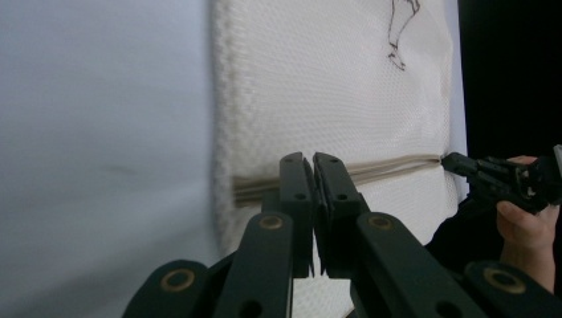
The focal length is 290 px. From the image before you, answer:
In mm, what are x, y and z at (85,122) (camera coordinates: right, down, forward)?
(-60, -11, 88)

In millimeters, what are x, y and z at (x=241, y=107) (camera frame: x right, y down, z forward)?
(-18, -24, 135)

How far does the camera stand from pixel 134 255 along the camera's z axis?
0.099 m

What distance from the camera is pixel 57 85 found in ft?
0.271

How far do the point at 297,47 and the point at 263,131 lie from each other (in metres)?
0.058

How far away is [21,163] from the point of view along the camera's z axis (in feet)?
0.253

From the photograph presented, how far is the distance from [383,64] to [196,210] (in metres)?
0.220

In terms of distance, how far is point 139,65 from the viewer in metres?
0.100

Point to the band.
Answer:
(390, 164)

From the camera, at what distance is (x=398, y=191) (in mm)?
282

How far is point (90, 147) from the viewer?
0.089 meters

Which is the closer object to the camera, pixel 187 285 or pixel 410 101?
pixel 187 285

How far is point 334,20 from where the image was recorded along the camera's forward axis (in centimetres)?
19.8

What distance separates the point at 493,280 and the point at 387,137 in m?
0.223

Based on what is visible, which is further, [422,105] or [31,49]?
[422,105]

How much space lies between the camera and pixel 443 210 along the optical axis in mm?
388

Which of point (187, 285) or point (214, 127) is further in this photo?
point (214, 127)

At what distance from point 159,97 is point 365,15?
195mm
